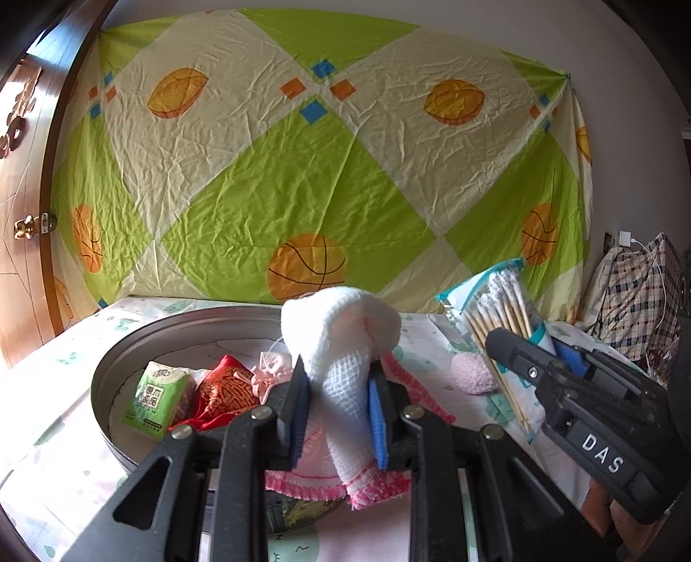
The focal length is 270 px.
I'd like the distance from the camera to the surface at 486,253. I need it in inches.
20 inches
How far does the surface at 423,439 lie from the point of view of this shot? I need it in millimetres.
61 millimetres
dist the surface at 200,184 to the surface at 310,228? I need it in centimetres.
23 centimetres
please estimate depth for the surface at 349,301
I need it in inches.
4 inches
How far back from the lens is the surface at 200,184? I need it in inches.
16 inches
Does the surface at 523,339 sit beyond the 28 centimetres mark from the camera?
no
